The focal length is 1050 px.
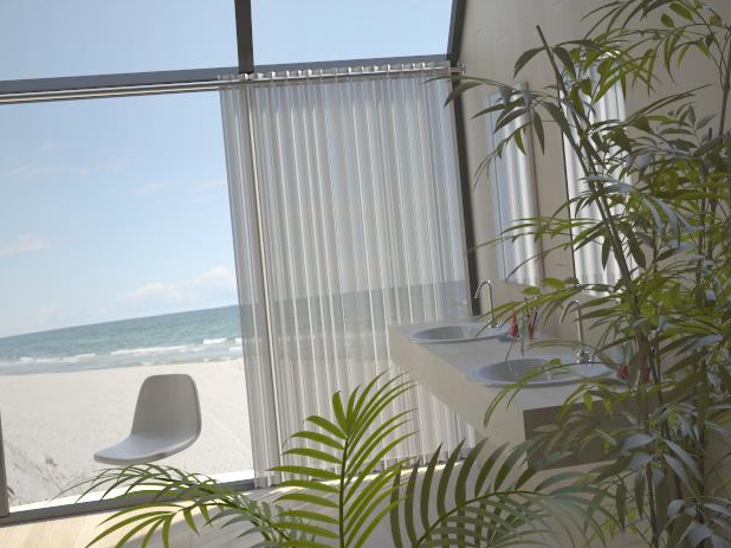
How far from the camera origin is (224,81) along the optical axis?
206 inches

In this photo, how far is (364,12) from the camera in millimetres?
15339

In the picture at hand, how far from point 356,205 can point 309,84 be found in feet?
2.15

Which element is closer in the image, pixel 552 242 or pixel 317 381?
pixel 552 242

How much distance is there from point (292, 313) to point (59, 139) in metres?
10.8

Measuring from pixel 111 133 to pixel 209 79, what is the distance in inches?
410

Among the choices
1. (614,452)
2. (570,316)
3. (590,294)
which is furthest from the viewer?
(570,316)

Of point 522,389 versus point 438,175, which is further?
point 438,175

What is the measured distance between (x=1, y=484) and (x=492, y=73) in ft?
10.2

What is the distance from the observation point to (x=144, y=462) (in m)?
4.71

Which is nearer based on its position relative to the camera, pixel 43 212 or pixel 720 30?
pixel 720 30

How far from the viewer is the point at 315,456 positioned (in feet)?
5.16

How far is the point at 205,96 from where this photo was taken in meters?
15.4

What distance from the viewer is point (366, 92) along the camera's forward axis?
539cm

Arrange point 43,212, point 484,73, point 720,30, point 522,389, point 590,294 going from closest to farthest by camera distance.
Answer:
point 720,30
point 522,389
point 590,294
point 484,73
point 43,212

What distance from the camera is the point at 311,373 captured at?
536cm

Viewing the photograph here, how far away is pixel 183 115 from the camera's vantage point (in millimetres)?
15408

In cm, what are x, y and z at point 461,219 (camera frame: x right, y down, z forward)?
(50, -28, 542)

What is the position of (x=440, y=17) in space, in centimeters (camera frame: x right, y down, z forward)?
(111, -379, 1524)

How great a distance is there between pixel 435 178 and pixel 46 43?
11.1m

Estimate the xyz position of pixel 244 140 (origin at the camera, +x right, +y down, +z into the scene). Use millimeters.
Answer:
(-609, -676, 5302)

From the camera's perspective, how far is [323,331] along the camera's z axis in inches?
212

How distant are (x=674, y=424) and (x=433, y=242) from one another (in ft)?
11.4
